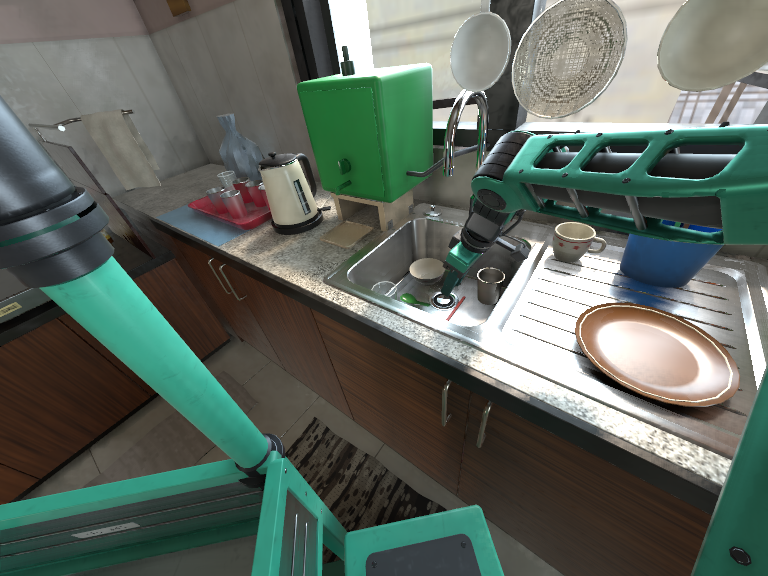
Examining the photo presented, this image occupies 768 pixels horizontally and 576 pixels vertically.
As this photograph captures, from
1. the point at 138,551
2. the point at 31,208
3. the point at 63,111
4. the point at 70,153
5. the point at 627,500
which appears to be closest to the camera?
the point at 31,208

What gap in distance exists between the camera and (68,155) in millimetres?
1096

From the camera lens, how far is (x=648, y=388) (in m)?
0.432

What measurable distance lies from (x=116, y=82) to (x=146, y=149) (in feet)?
2.531

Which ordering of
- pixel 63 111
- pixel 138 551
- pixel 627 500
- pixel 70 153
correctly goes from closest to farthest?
pixel 138 551 < pixel 627 500 < pixel 70 153 < pixel 63 111

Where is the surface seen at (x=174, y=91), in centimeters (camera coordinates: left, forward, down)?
(118.9, 164.1, -111.5)

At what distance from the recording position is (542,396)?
0.451m

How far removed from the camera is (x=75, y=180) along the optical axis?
1.347 meters

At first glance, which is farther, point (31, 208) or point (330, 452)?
point (330, 452)

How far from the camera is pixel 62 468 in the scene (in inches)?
52.52

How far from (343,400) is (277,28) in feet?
4.575

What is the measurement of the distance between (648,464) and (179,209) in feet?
5.439

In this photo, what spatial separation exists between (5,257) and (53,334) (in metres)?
1.527

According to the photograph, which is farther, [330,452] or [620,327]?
[330,452]

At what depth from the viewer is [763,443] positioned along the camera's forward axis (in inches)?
5.23

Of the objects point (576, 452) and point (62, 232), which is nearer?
point (62, 232)

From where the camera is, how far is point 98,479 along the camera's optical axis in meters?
1.271

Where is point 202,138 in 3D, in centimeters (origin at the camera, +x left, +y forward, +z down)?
(111.3, 177.3, -91.7)

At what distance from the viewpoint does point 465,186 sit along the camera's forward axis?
0.935 meters

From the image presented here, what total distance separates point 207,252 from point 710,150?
1372 millimetres

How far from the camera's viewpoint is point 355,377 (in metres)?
0.934

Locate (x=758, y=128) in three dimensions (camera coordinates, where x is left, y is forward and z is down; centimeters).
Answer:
(-25.9, 20.0, -11.1)

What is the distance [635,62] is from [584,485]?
6.203m
